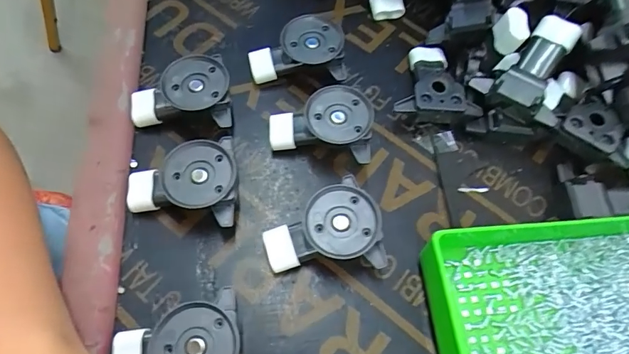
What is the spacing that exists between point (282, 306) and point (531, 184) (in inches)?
7.29

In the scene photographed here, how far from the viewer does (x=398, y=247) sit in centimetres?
26.0

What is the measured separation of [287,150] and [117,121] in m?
0.116

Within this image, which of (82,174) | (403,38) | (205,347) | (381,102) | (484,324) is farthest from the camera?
(403,38)

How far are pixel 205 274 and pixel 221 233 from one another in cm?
2.6

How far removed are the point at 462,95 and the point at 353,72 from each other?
3.25 inches

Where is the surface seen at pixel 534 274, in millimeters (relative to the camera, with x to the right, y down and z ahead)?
(128, 56, 242)

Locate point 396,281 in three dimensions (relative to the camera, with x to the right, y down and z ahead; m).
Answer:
(0.049, 0.063, 0.251)

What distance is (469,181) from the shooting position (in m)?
0.284

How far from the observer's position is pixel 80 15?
3.319 ft

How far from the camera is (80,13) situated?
39.64 inches

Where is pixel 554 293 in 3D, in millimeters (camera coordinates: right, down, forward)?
(137, 66, 237)

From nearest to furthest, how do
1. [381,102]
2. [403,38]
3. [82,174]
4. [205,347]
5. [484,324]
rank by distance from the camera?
[205,347] < [484,324] < [82,174] < [381,102] < [403,38]

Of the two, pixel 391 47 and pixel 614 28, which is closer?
pixel 614 28

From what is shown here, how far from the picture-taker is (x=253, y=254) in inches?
9.90

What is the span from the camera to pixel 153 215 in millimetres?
258

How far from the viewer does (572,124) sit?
0.867 feet

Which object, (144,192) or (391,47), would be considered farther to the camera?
(391,47)

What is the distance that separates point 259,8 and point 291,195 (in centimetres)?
16.8

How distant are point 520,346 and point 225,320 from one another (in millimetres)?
158

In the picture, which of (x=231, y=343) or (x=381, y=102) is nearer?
(x=231, y=343)

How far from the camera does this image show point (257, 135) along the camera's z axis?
288 mm

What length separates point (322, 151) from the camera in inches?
11.28
